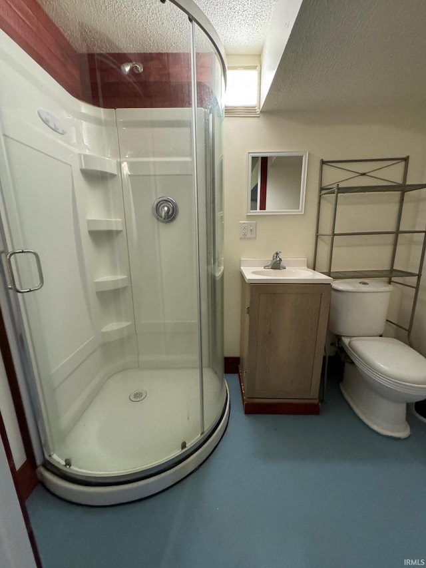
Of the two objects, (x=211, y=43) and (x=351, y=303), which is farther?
(x=351, y=303)

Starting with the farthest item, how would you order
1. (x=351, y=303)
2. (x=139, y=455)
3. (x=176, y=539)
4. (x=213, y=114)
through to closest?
(x=351, y=303) > (x=213, y=114) > (x=139, y=455) > (x=176, y=539)

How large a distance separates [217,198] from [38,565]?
4.82 ft

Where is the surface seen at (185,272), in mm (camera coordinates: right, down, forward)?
(-187, -76, 1525)

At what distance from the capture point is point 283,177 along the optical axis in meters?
1.57

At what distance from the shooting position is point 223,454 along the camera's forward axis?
117 cm

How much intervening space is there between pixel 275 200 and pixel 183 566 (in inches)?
72.5

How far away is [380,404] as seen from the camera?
1.30 metres

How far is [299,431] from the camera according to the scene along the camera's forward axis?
4.31 ft

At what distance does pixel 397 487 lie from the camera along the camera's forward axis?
1023 mm

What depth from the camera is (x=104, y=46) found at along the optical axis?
3.90 ft

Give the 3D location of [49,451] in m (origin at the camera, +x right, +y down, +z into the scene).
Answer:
(-0.76, 0.78, 1.04)

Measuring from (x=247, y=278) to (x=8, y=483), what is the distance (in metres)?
1.11

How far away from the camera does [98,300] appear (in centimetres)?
146

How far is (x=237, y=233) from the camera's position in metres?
1.63

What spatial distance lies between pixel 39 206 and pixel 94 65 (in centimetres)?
89

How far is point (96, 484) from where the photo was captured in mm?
963

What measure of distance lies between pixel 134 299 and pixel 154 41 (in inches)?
57.9

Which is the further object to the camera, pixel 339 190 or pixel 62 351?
pixel 339 190

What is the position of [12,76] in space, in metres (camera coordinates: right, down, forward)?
(-0.77, -0.79, 0.86)

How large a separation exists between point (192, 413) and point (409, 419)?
134 cm

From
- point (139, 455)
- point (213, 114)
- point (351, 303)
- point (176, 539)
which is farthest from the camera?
point (351, 303)

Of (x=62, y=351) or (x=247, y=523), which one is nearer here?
(x=247, y=523)
